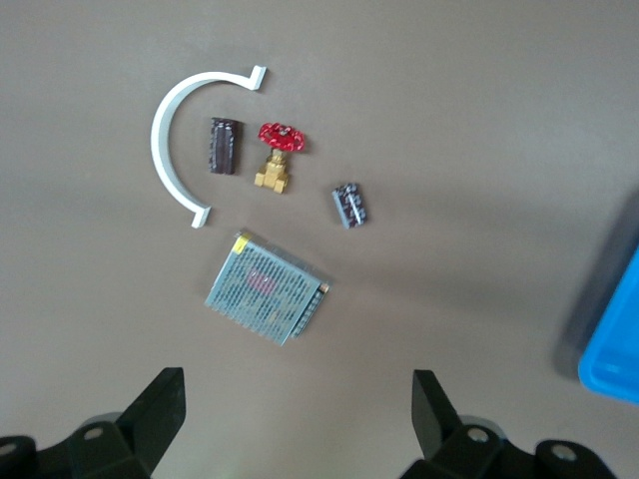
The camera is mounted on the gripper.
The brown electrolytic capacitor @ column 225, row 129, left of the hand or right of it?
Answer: left
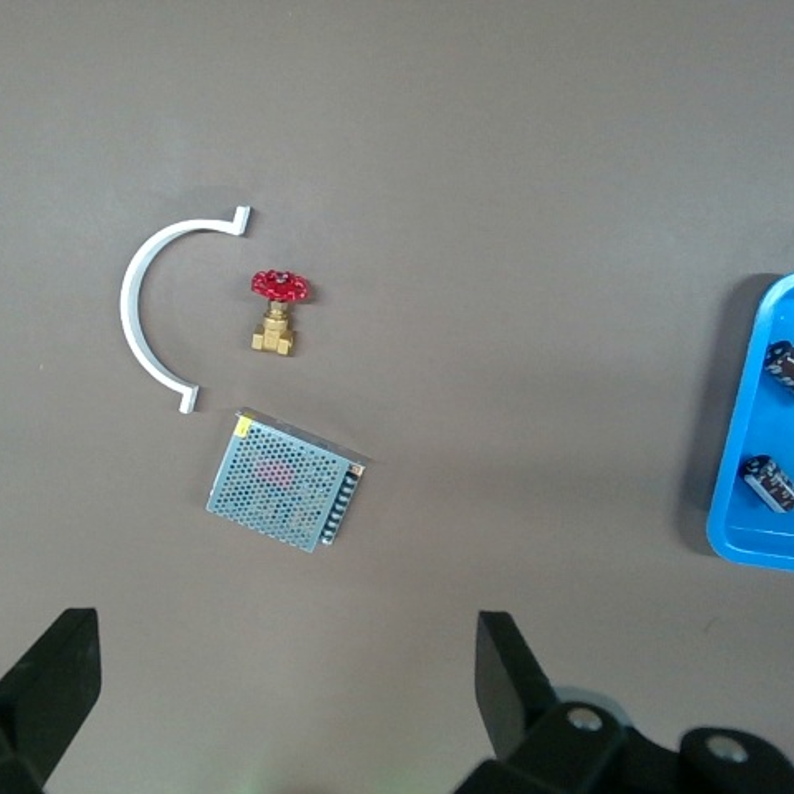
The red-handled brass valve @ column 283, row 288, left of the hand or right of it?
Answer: left
